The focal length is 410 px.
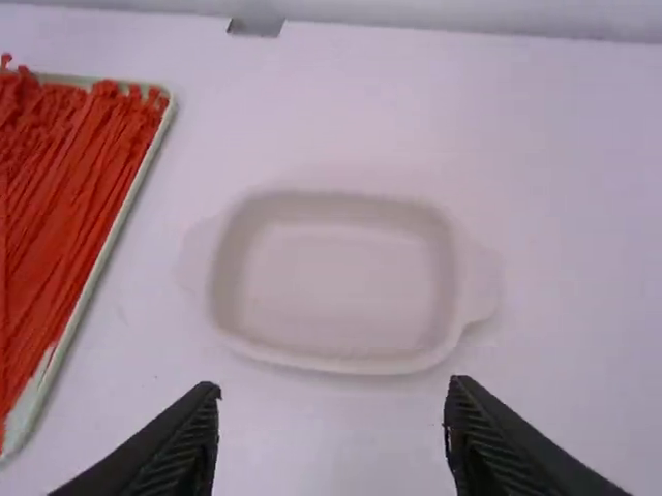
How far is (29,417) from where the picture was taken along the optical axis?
30.1 centimetres

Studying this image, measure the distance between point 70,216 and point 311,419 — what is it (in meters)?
0.284

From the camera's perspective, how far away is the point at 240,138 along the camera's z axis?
1.345 ft

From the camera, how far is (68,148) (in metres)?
0.402

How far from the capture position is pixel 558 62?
42.8cm

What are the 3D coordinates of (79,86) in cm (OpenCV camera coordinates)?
(-28.3, -18.6, 44.9)

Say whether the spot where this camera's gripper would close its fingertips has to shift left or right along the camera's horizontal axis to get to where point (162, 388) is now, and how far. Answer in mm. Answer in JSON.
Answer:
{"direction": "left", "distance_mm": 131}

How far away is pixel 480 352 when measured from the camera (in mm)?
306

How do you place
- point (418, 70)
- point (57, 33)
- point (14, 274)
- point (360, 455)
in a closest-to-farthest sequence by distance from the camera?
point (360, 455) → point (14, 274) → point (418, 70) → point (57, 33)

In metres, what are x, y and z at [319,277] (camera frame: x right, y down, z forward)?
(-0.011, 0.020, 0.338)

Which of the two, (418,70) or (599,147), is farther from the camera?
(418,70)

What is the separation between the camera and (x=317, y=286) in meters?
0.335

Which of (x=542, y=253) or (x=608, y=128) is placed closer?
(x=542, y=253)

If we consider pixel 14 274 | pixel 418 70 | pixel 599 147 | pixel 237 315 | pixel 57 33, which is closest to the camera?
pixel 237 315

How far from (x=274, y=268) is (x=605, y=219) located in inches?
11.33

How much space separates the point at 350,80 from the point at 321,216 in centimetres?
17.8

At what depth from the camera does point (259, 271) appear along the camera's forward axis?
344 mm

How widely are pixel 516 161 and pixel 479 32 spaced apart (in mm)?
193

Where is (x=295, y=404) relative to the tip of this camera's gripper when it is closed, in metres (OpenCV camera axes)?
(-0.028, 0.077, 0.204)

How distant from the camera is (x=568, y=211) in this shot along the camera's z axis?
13.86 inches

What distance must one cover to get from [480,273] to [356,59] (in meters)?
0.286

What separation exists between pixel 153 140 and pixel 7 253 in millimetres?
164

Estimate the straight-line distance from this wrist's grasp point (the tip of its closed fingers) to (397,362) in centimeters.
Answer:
18.7

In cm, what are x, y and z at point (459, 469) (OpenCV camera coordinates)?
(2.7, 4.7, 8.6)

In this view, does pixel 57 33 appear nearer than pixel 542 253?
No

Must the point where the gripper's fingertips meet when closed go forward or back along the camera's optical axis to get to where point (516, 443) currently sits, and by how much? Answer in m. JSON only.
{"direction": "back", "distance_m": 0.032}

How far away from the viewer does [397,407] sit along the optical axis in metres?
0.294
